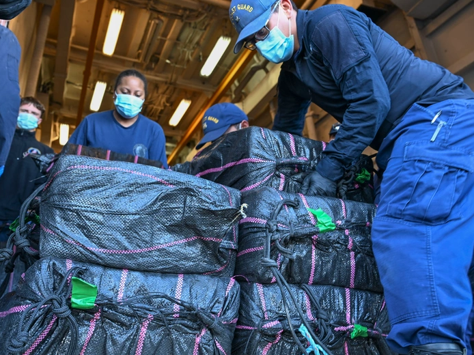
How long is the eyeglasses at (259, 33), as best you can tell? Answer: The maximum extent of the eyeglasses at (259, 33) is roughly 0.16 m.
